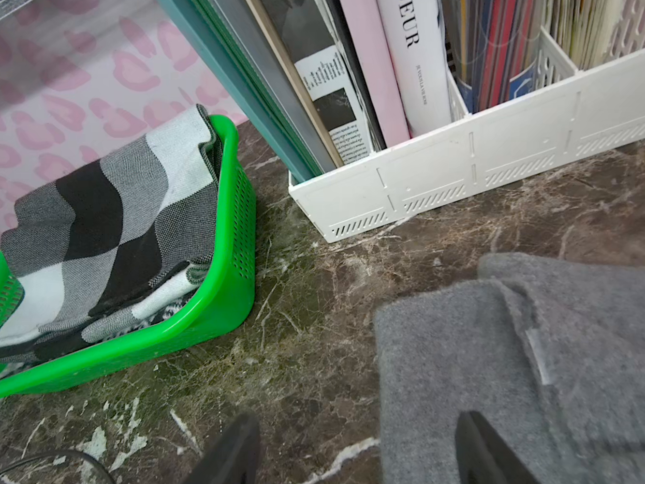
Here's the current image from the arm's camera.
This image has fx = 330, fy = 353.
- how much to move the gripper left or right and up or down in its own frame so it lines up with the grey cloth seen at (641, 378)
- Right 15.3 centimetres, down 4.8 centimetres.
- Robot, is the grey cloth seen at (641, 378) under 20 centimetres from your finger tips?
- Yes.
